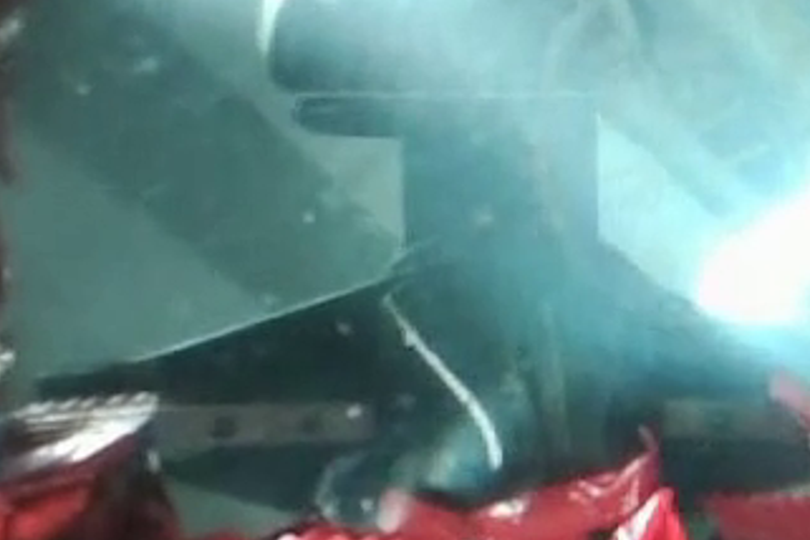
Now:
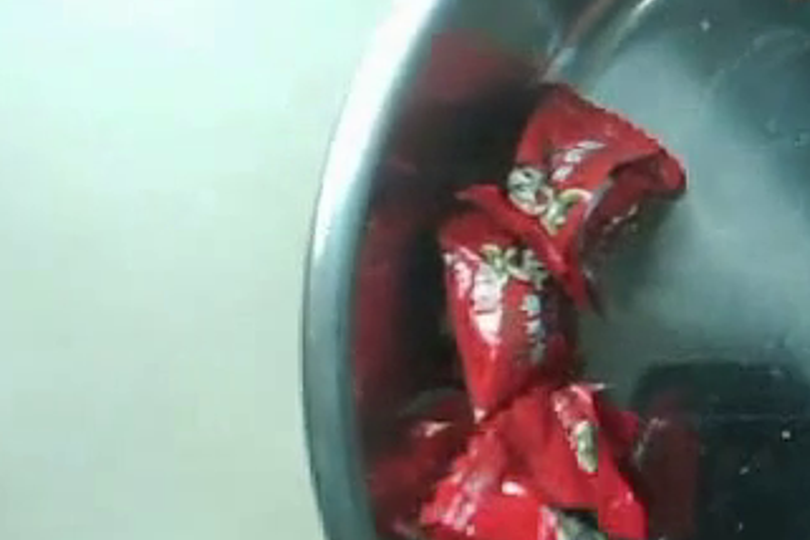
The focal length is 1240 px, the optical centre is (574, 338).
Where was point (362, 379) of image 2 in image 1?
out of view
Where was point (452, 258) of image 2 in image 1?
out of view
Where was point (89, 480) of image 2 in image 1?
out of view
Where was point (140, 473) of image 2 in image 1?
out of view
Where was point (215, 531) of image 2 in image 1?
out of view
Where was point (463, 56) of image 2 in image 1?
out of view
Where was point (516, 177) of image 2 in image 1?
out of view
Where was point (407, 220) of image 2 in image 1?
out of view
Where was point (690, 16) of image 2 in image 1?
out of view
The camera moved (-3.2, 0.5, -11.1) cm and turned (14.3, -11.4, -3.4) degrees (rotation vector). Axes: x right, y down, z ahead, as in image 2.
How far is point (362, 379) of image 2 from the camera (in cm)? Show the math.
In image 1: out of view, so can't triangulate
Depth ≈ 21.5 cm
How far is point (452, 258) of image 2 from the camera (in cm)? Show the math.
In image 1: out of view, so can't triangulate
Depth ≈ 22.6 cm
